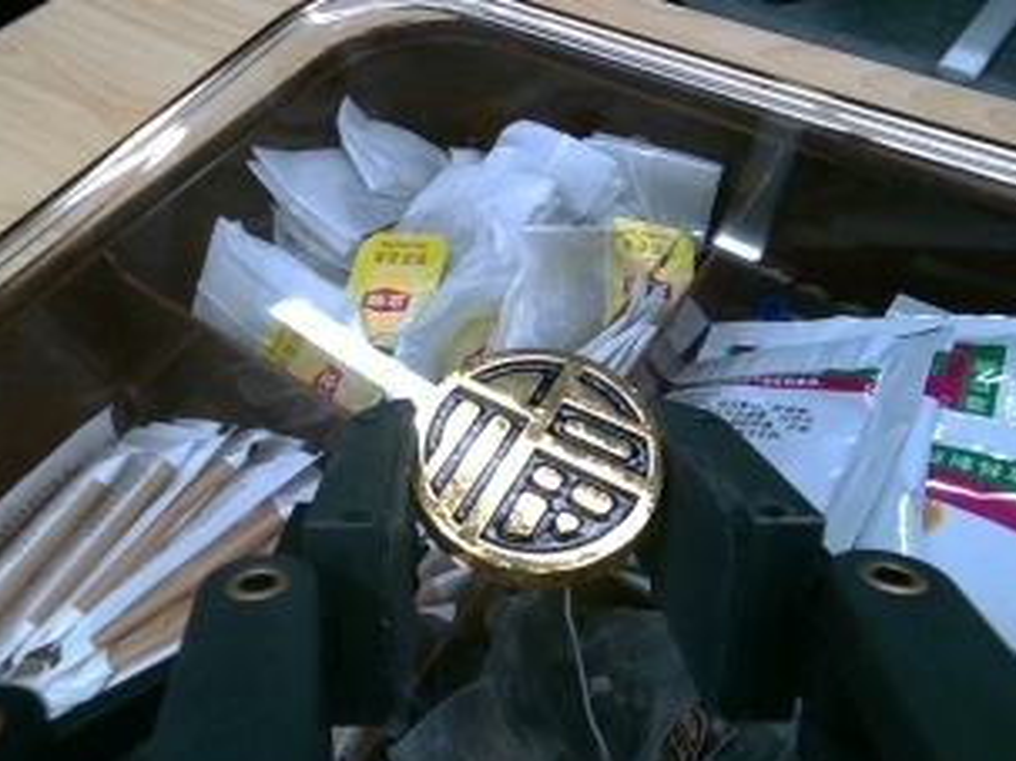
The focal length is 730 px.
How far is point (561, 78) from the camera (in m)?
0.21
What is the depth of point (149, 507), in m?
0.17
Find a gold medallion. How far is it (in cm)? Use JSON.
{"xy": [538, 430], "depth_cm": 9.2}
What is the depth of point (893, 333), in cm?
16.6
